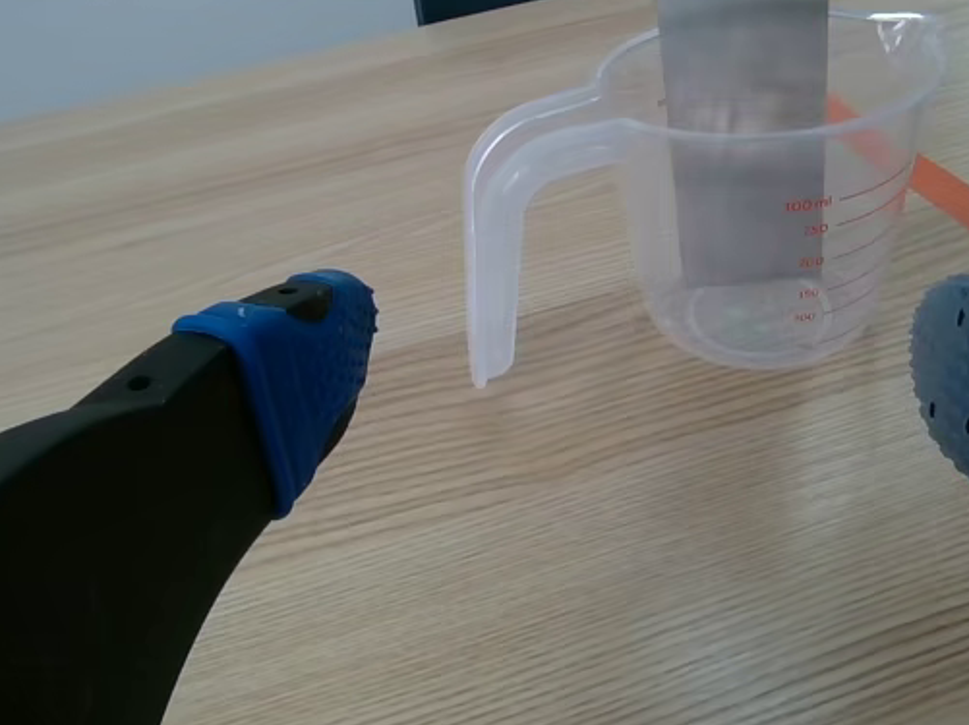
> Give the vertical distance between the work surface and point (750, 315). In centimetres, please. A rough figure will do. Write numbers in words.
Two centimetres
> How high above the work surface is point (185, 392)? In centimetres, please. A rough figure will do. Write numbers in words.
Twelve centimetres
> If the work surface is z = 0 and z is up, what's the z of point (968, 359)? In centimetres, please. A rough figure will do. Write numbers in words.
Ten centimetres
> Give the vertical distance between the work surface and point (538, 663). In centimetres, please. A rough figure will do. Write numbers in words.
Zero centimetres
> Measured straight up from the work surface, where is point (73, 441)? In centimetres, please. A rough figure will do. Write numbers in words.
Twelve centimetres
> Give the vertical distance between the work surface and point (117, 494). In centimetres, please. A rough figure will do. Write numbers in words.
Twelve centimetres
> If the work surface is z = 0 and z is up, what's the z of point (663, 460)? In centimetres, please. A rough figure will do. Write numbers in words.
Zero centimetres
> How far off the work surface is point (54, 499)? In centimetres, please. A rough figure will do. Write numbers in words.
Twelve centimetres
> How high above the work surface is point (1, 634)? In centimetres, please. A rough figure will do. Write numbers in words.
Twelve centimetres
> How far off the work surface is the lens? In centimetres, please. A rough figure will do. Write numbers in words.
Seventeen centimetres
